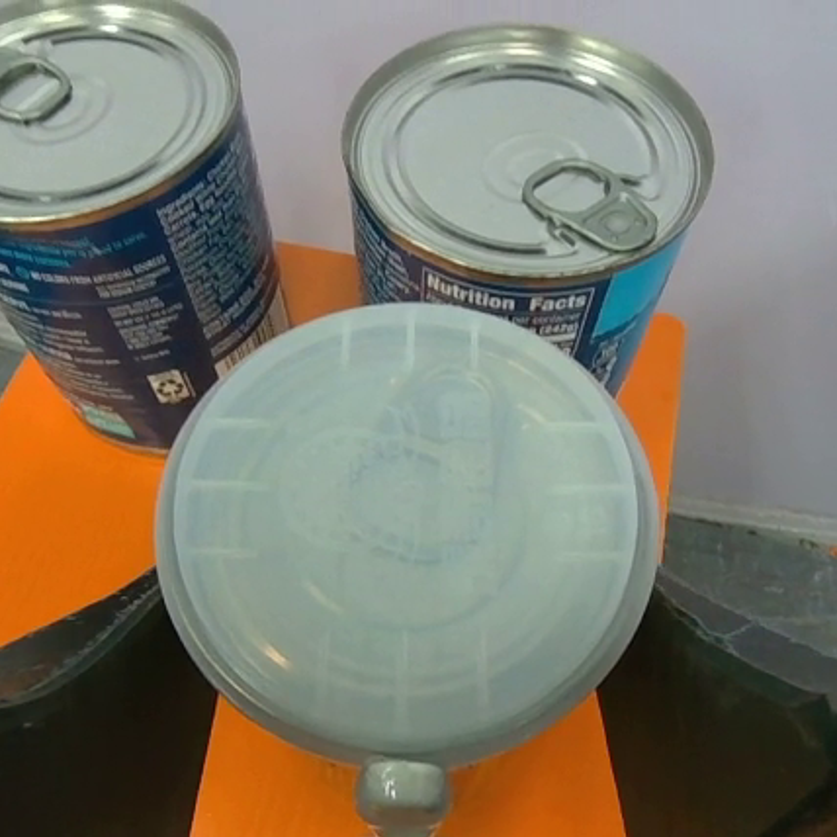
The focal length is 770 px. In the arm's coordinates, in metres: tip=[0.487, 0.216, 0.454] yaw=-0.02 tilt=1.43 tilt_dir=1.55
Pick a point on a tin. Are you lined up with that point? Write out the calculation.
Tin: pixel (69, 137)
Going straight down, the gripper lands at: (405, 557)
Offset right in the picture ≈ -0.082 m
Offset up in the picture ≈ 0.100 m
Picture right, in the arm's axes = (cos(yaw), sin(yaw)) = (cos(-0.02), sin(-0.02)) = (1.000, -0.020)
Picture up, in the arm's axes = (-sin(yaw), cos(yaw)) = (0.020, 1.000)
Move = offset right * picture right + offset up * picture up = -0.082 * (1.000, -0.020) + 0.100 * (0.020, 1.000) = (-0.080, 0.102) m
Target = tip + move = (0.487, 0.216) + (-0.080, 0.102) = (0.407, 0.318) m
Length of the move = sqrt((-0.080)^2 + 0.102^2) = 0.130 m
Lined up (within 0.02 m)? 0.130 >= 0.02, so no
